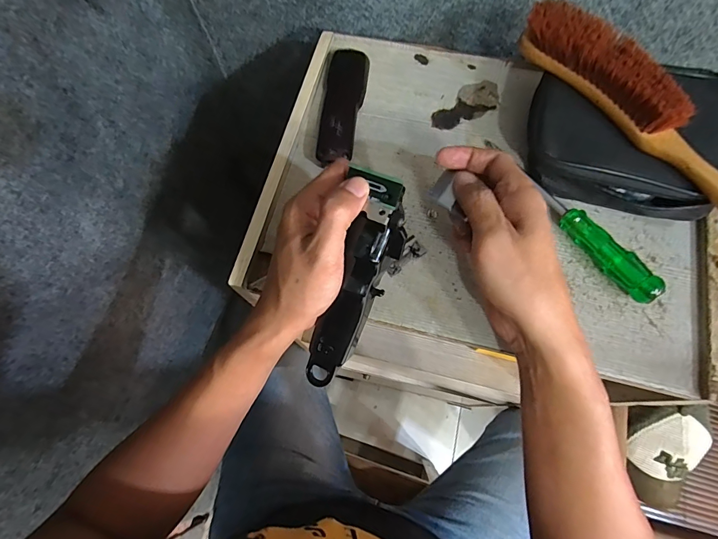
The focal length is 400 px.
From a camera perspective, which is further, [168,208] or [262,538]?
[168,208]

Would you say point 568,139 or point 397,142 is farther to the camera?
point 397,142

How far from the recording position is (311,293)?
282mm

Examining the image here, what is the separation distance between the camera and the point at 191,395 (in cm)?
31.7

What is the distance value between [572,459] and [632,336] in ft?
0.398

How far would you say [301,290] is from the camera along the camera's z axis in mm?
282

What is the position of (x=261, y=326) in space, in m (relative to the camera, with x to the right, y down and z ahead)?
(-0.073, 0.043, 0.302)

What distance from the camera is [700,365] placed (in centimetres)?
31.7

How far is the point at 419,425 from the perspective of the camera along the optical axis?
44.91 inches

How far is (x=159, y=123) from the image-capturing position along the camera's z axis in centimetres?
56.0

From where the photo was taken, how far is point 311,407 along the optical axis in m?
0.658

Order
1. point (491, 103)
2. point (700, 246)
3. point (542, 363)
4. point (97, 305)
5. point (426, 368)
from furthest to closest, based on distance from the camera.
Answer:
point (426, 368), point (97, 305), point (491, 103), point (700, 246), point (542, 363)

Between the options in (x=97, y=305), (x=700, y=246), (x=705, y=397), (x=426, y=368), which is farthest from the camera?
(x=426, y=368)

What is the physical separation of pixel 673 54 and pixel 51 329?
2.390 ft

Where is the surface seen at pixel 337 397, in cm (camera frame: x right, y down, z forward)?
(-6.3, 36.8, 115.7)

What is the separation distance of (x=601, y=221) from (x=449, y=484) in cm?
45.1

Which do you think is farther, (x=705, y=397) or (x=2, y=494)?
(x=2, y=494)

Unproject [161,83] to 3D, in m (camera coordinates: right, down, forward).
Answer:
(-0.270, -0.254, 0.550)

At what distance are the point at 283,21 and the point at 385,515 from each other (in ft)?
2.112

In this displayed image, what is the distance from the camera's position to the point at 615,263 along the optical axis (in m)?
0.328

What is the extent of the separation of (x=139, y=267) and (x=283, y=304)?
381mm

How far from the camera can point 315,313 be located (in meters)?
0.294

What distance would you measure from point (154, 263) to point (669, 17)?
680 millimetres
